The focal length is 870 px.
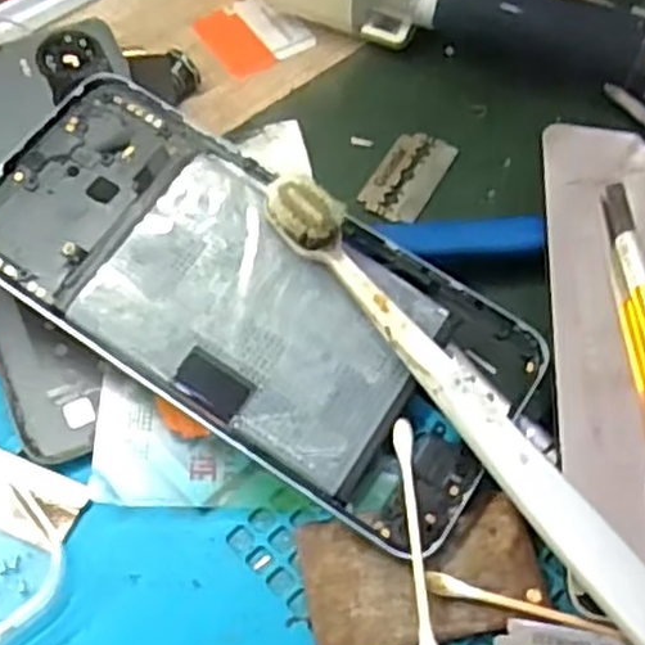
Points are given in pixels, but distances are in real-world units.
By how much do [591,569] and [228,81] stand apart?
22.5cm

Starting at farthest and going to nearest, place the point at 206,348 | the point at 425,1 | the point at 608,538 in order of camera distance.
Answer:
the point at 425,1 → the point at 206,348 → the point at 608,538

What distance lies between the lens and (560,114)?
324mm

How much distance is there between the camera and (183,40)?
35.4 cm

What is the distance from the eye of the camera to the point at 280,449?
237mm

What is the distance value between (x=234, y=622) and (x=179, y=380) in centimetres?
6.6

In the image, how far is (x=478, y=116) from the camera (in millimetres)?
326

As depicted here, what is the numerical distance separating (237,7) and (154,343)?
18.4cm

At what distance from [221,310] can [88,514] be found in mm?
67

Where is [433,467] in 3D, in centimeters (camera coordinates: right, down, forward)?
(3.1, 4.0, 24.0)

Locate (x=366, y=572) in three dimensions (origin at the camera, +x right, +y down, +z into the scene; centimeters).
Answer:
(1.2, 6.5, 22.7)

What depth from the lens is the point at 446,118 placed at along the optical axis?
325 millimetres

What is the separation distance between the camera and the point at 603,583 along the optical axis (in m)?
0.214

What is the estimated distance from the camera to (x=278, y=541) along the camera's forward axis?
235 millimetres

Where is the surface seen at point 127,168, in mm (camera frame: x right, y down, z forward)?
(-60, -48, 269)

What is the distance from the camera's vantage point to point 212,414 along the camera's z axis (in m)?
0.239

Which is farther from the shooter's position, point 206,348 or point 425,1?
point 425,1

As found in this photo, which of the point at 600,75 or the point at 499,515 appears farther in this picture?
the point at 600,75

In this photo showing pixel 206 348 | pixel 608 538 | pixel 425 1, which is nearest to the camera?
pixel 608 538

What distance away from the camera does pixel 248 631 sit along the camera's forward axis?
0.728 feet

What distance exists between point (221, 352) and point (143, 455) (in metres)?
0.036

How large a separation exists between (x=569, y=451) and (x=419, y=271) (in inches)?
2.65

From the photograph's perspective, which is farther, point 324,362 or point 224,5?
point 224,5
